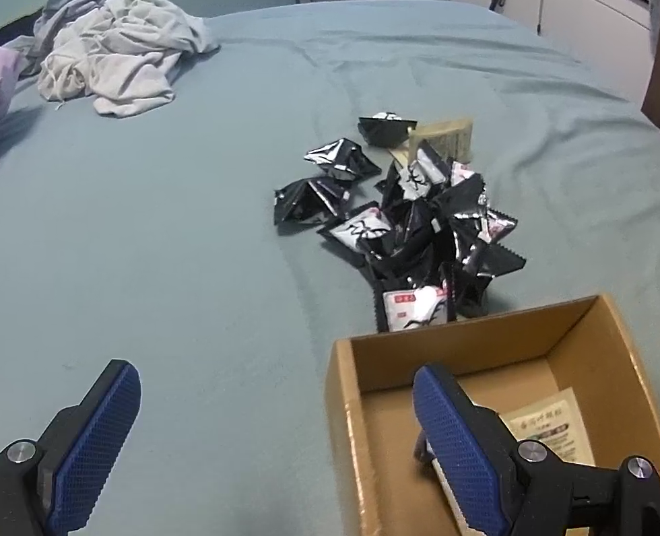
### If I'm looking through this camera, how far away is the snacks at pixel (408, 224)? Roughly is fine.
about 0.28 m

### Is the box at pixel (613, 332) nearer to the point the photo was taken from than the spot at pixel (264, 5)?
yes

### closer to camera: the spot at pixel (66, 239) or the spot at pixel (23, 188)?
the spot at pixel (66, 239)

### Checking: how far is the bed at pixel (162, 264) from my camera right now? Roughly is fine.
about 0.32 m

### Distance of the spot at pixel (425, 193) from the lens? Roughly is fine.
about 0.36 m

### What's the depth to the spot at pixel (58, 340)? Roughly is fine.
about 0.27 m

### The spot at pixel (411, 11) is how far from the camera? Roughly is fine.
about 0.75 m

